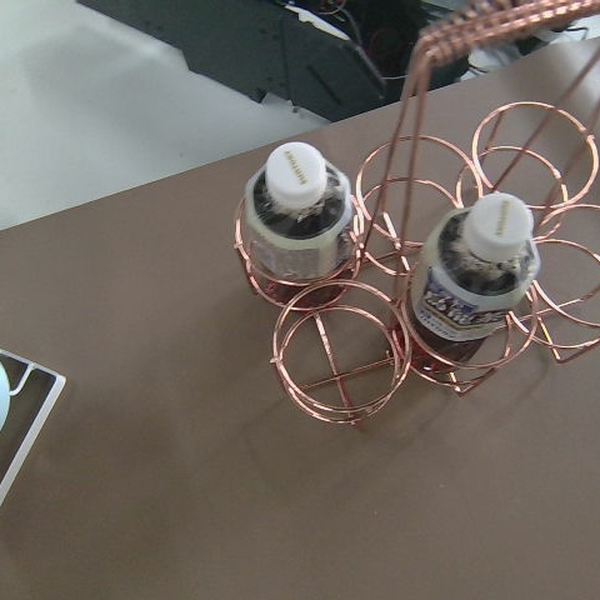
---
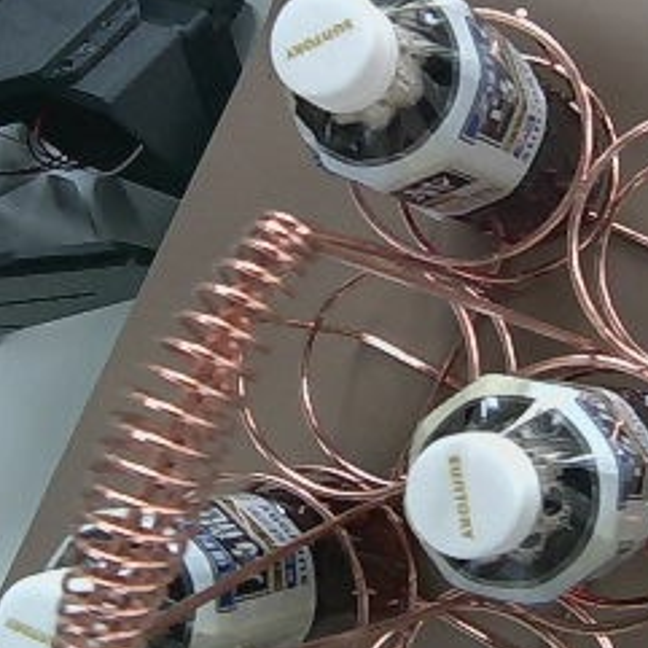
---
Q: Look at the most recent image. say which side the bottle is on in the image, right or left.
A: Right.
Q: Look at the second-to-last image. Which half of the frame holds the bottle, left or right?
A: Right.
